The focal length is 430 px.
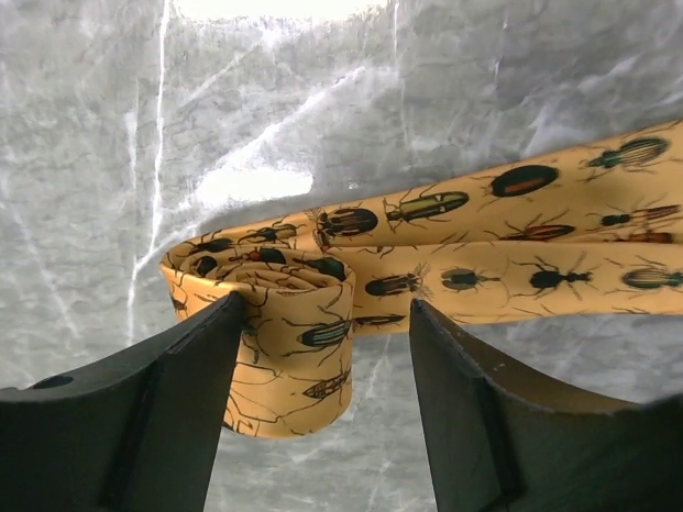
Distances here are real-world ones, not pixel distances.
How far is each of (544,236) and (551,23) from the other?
76mm

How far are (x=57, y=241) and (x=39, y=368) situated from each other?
4.00 inches

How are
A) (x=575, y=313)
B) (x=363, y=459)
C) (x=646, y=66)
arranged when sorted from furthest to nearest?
1. (x=363, y=459)
2. (x=575, y=313)
3. (x=646, y=66)

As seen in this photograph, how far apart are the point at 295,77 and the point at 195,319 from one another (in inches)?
3.91

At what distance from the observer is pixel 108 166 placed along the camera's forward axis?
0.639 feet

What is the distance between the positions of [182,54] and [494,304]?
0.529ft

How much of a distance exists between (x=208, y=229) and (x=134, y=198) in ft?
0.123

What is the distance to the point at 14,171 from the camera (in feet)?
0.672

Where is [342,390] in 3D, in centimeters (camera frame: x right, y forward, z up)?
(0.0, 17.1, -5.3)

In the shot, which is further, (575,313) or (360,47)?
(575,313)

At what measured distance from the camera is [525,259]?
0.169 m

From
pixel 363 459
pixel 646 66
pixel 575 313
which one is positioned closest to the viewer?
pixel 646 66

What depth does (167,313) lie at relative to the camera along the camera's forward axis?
0.227 meters

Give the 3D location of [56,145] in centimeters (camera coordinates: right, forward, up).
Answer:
(-13.0, 19.4, 5.0)

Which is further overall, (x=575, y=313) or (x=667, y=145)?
(x=575, y=313)

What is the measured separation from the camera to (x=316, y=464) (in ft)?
0.855

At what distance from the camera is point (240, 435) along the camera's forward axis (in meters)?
0.261

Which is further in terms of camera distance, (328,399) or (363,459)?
(363,459)

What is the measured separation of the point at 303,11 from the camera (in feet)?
0.502

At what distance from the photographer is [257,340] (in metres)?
0.153

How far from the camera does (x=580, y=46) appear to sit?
14.3 cm

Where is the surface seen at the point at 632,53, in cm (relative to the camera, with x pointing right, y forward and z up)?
(9.7, 14.1, 6.7)

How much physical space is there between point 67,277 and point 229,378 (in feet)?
0.485
